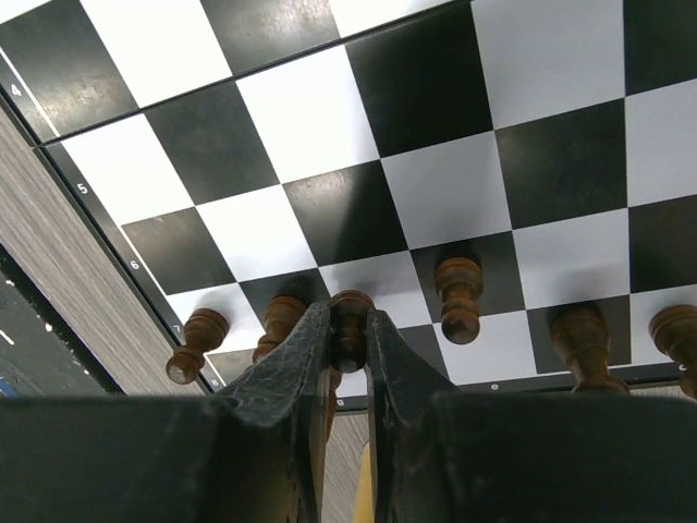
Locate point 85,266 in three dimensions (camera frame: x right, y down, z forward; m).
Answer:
(-0.111, 0.002, 0.201)

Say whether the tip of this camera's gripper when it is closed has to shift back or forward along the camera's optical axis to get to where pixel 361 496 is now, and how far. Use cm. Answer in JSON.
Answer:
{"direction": "forward", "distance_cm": 8.1}

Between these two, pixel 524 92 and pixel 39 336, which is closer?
pixel 524 92

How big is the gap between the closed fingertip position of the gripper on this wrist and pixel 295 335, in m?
0.036

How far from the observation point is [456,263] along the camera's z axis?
0.146m

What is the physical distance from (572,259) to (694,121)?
47 mm

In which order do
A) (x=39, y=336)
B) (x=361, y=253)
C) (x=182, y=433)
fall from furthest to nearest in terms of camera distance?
(x=39, y=336)
(x=361, y=253)
(x=182, y=433)

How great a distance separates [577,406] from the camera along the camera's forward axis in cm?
3.3

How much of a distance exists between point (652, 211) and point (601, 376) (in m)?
0.049

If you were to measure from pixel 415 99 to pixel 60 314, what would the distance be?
194mm

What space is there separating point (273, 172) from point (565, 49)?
84 mm

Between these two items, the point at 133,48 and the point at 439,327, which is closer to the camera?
the point at 133,48

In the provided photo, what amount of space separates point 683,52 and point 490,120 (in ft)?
0.147

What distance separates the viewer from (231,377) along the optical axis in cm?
20.1

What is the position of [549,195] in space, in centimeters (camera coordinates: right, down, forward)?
(5.7, -1.9, 13.1)

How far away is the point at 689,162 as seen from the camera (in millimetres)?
120

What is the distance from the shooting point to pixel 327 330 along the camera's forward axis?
122 millimetres

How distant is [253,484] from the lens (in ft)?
0.173

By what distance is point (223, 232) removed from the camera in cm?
15.8

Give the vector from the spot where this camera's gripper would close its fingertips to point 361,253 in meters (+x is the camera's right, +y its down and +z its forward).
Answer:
(0.004, -0.020, 0.004)

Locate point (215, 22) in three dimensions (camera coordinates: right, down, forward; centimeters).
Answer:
(-3.4, -6.1, 12.0)

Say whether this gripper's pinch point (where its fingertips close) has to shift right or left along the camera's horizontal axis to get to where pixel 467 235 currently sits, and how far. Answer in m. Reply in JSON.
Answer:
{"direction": "right", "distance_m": 0.036}

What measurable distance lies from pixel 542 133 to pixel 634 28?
0.097 feet

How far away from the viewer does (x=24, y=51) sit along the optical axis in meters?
0.134

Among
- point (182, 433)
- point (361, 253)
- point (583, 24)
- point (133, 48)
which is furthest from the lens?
point (361, 253)

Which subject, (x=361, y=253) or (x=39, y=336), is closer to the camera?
(x=361, y=253)

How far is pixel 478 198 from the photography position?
13.5cm
